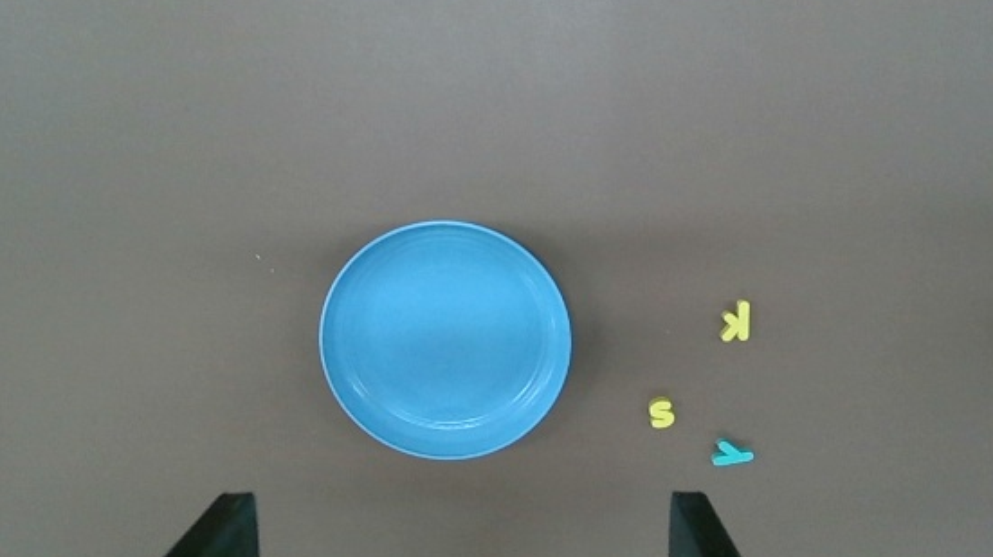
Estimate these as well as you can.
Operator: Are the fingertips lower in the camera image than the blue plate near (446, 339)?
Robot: Yes
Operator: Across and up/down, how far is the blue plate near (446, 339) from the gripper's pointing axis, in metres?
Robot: Left: 0.043 metres; down: 0.051 metres
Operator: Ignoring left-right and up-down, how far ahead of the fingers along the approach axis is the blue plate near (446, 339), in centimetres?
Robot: ~40.2 centimetres
